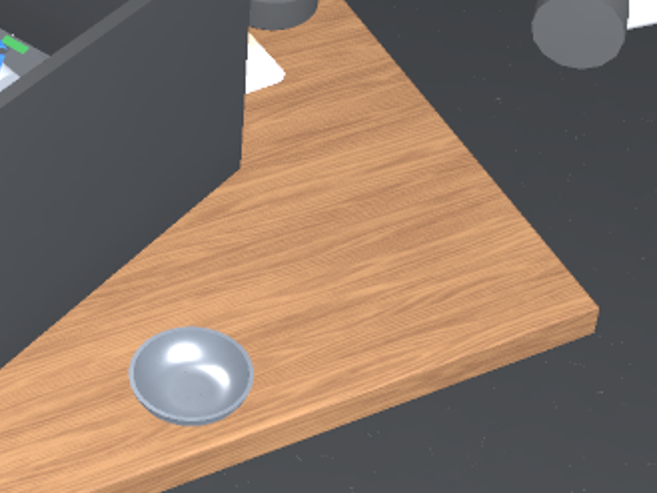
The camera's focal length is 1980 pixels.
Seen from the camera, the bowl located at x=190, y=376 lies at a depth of 4.3 ft.
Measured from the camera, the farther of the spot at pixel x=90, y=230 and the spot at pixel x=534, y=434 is the spot at pixel x=534, y=434.
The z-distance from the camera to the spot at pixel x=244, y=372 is 4.3 ft.
